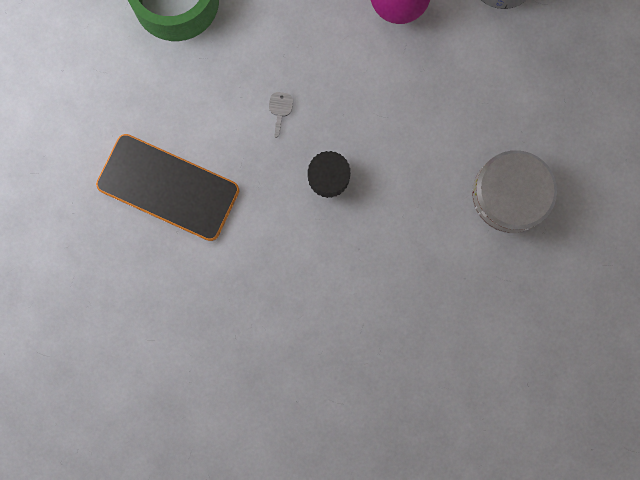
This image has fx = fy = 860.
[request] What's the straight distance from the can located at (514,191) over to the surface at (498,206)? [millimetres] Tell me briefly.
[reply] Straight line: 23 millimetres.
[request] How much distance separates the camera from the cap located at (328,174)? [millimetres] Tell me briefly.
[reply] 914 millimetres.
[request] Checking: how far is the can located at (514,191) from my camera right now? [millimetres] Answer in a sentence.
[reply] It's about 906 millimetres away.
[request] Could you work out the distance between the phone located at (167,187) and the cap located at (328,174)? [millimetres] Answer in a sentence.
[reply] I get 175 millimetres.
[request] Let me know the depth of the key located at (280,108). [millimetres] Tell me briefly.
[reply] Approximately 948 millimetres.
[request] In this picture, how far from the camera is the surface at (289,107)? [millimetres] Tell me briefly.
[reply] 948 millimetres or so.
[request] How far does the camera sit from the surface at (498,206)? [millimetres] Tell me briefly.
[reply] Approximately 904 millimetres.
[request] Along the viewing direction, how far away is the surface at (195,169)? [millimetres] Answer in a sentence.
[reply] It's roughly 934 millimetres from the lens.
